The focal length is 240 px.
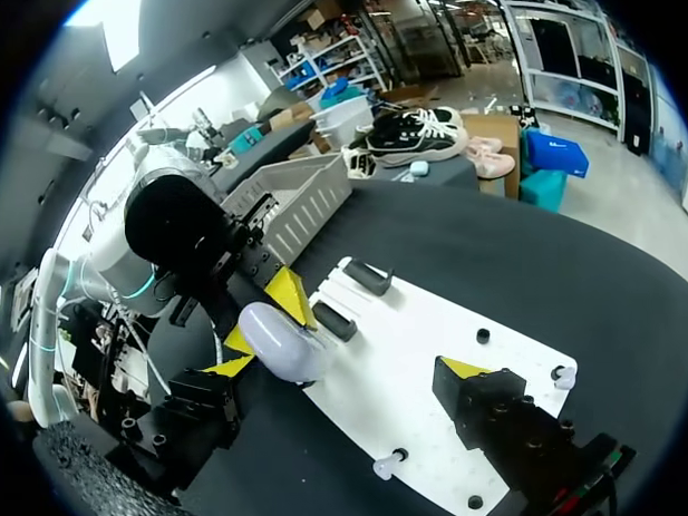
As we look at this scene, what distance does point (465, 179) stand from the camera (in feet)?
1.80

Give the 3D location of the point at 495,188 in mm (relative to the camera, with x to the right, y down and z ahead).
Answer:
(521, -249, 668)

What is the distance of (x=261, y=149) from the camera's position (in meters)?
1.35

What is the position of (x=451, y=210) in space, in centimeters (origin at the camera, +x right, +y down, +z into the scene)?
(14.5, -6.7, 29.3)

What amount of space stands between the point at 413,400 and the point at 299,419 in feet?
0.41

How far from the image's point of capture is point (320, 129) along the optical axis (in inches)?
61.58

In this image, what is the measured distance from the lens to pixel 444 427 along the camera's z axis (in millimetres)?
137

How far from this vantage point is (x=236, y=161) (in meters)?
1.50

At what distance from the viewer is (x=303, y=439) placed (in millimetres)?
186

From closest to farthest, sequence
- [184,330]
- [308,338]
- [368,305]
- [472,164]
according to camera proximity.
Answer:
[308,338], [368,305], [184,330], [472,164]

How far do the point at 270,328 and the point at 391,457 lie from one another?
0.434ft

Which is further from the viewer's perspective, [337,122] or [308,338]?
[337,122]

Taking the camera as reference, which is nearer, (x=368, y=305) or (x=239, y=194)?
(x=368, y=305)

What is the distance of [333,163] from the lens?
1.225ft

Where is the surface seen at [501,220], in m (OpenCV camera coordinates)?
(0.194, -0.050, 0.243)

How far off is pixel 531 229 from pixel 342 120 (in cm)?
163.1

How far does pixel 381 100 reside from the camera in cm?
236.8

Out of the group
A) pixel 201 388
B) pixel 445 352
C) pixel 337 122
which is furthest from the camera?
pixel 337 122

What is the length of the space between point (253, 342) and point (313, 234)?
0.988ft

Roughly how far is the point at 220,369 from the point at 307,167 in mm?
461

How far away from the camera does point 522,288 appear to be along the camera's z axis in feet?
0.60

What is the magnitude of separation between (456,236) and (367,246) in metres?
0.12

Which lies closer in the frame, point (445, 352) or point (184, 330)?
point (445, 352)
